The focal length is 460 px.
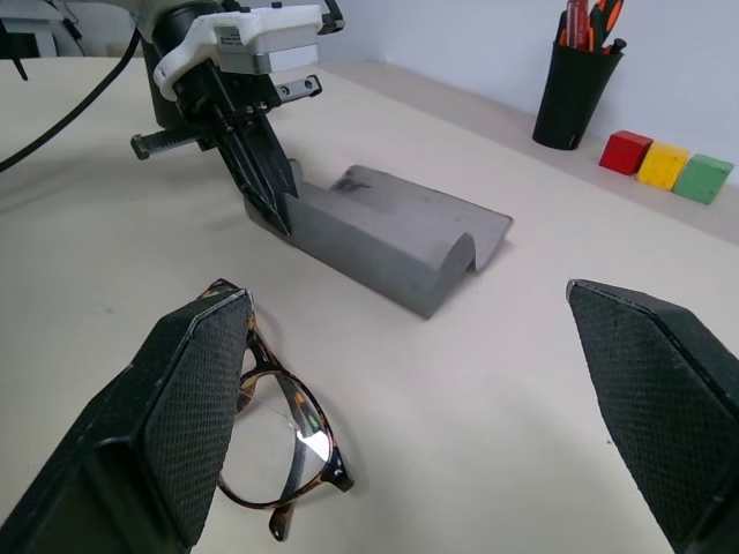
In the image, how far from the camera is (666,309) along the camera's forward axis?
0.075 meters

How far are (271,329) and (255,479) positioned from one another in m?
0.084

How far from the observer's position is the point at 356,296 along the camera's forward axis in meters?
0.271

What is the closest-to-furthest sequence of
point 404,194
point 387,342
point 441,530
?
point 441,530, point 387,342, point 404,194

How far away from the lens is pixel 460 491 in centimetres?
17.5

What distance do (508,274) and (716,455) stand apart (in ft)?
0.847

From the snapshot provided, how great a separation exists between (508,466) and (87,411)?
0.167 metres

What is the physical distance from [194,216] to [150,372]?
27.3 centimetres

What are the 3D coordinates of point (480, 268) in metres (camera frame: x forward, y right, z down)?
(0.311, 0.078, -0.005)

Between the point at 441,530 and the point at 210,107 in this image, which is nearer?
the point at 441,530

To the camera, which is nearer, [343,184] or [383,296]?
[383,296]

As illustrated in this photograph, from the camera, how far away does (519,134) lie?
0.616 metres

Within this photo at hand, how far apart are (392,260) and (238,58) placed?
13.3 centimetres

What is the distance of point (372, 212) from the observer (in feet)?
0.964

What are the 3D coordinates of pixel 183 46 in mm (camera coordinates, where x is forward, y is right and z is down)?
(247, -101, -126)

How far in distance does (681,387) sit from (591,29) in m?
0.574

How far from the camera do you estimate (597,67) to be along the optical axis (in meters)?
0.523

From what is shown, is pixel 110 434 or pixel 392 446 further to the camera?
pixel 392 446

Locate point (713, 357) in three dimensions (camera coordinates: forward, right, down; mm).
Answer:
(65, 50, 12)

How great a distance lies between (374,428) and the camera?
19.6cm

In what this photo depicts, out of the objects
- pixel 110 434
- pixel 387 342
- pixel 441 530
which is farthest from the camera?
pixel 387 342

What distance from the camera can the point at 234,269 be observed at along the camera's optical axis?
27.5 cm

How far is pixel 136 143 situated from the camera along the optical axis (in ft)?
0.841
